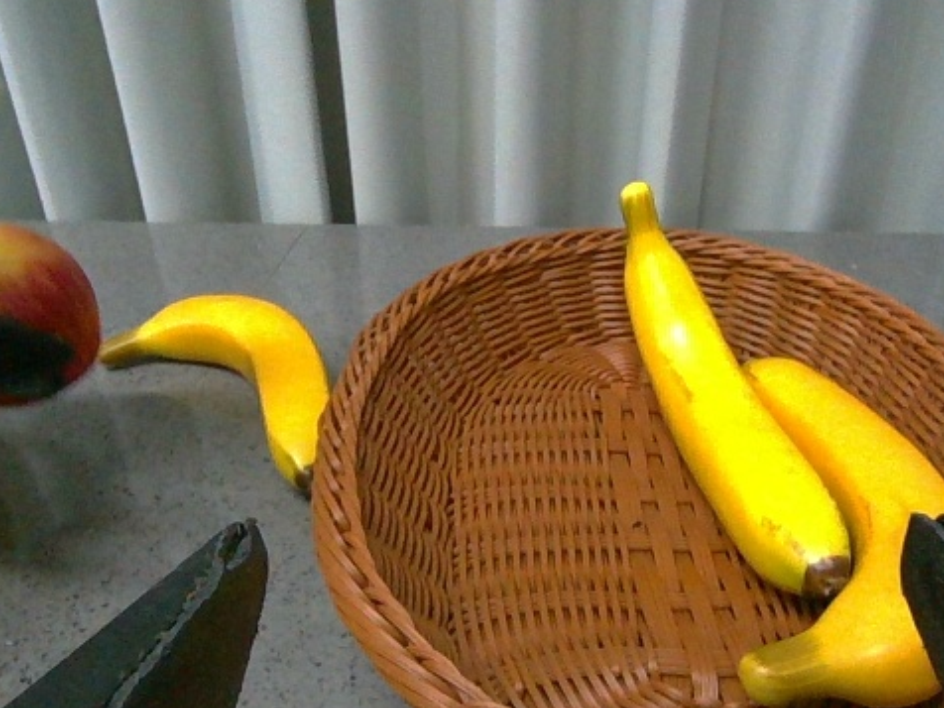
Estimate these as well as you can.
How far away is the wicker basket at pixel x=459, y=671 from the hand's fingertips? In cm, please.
Roughly 10.2 cm.
